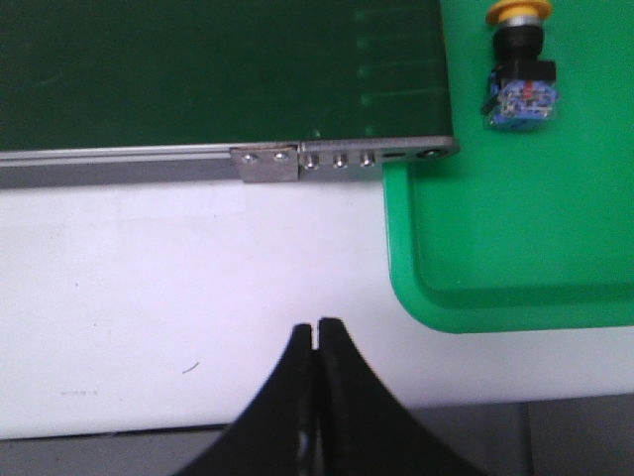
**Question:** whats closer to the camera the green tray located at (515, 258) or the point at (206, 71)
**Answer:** The point at (206, 71).

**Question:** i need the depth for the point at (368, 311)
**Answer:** Roughly 29.1 centimetres.

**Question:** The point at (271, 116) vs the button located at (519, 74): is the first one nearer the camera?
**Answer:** Yes.

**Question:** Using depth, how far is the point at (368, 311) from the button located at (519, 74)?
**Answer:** Roughly 16.5 centimetres.

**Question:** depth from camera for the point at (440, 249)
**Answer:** Roughly 30.1 centimetres.

